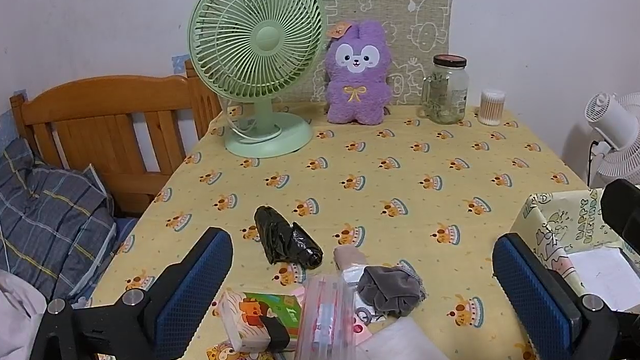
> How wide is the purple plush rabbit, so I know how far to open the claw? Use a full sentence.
The purple plush rabbit measures 12.2 centimetres across.
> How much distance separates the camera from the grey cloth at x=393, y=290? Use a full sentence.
Measured from the camera, the grey cloth at x=393, y=290 is 24.2 centimetres away.
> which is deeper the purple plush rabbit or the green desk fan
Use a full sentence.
Between the purple plush rabbit and the green desk fan, the more distant from the lens is the purple plush rabbit.
